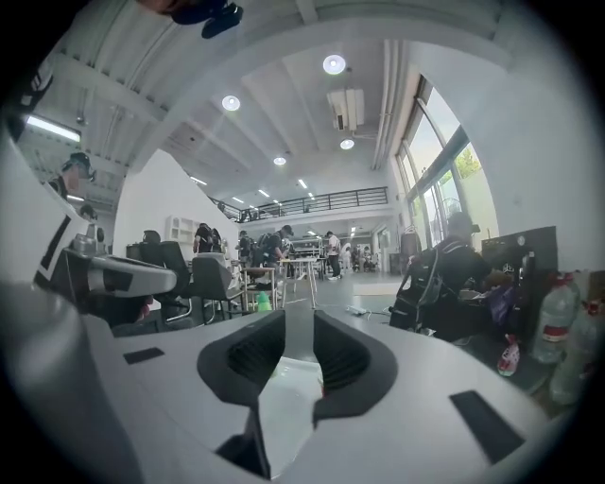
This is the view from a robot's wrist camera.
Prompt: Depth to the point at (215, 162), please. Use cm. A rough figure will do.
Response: approximately 577 centimetres

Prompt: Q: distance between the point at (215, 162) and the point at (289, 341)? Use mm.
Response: approximately 7788 millimetres

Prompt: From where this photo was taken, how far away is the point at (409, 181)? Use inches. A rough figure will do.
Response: approximately 156 inches

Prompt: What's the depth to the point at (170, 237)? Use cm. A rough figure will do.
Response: approximately 271 centimetres

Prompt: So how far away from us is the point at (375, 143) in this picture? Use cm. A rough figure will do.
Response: approximately 482 centimetres

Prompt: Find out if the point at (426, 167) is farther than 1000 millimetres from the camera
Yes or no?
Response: yes

